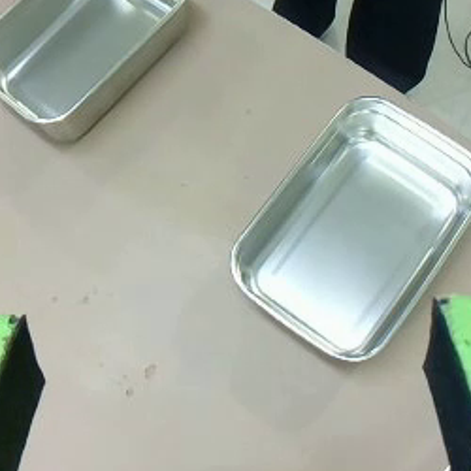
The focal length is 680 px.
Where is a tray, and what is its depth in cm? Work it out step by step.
Location: (343, 249)
Opposite edges: (288, 176), (431, 277)
Span in pixels = √((431 − 288)² + (277 − 176)²) = 175 px
Real span ≈ 13.7 cm
Distance from the camera = focal length × real span / span in pixels = 680 × 13.7 / 175 = 53.2 cm
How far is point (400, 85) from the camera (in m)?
1.42
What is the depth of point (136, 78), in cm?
58.8
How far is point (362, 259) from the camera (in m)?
0.52
